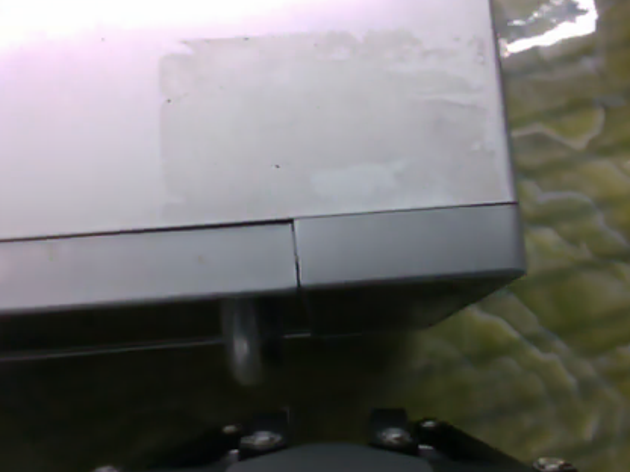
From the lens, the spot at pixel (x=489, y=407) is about 0.478 m away.
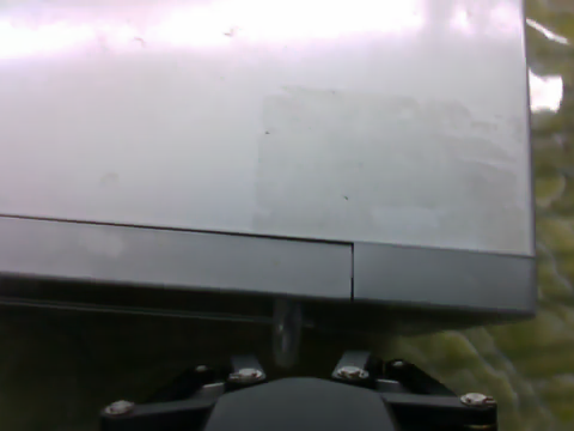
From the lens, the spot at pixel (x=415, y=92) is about 0.245 m away.
